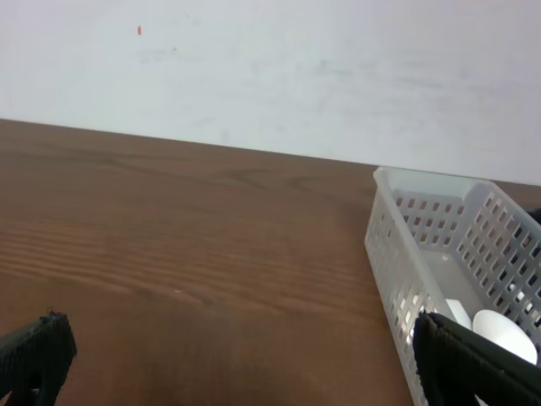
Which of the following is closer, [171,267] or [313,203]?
[171,267]

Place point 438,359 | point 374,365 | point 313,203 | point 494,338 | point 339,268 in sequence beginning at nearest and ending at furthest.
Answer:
point 438,359 < point 374,365 < point 494,338 < point 339,268 < point 313,203

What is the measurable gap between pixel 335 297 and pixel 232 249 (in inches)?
4.48

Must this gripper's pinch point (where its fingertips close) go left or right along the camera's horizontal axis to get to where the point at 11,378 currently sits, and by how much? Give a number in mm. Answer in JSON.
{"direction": "left", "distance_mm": 43}

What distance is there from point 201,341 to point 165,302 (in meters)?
0.05

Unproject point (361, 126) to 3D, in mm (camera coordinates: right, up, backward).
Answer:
(142, 120, -593)

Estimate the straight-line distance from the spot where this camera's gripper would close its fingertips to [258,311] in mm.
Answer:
234

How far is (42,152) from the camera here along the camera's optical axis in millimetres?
505

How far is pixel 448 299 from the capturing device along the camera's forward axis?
368 mm

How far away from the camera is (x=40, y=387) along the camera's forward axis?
0.08m

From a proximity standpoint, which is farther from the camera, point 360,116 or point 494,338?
point 360,116

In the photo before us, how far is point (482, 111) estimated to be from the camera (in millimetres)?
576

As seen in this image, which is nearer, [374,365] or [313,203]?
[374,365]

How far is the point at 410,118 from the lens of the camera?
1.920 ft

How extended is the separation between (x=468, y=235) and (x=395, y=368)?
191mm

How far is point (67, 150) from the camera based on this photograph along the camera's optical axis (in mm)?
523

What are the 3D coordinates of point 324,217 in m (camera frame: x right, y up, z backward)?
(0.066, -0.018, -0.470)

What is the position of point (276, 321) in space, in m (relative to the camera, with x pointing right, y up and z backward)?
(0.004, -0.102, -0.314)

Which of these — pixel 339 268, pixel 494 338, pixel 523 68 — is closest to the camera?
pixel 494 338

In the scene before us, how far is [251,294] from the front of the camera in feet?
1.10

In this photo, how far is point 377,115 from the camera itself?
0.58 m

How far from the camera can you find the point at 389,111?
1.898 ft

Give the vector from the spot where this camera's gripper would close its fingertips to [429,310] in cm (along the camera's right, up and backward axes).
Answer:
(11.3, -3.7, -15.4)

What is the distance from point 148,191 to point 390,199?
0.29 m

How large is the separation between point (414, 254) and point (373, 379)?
0.326 feet

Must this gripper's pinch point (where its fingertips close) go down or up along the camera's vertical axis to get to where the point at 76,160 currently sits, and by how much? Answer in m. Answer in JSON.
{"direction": "up", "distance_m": 0.094}

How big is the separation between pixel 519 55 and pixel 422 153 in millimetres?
179
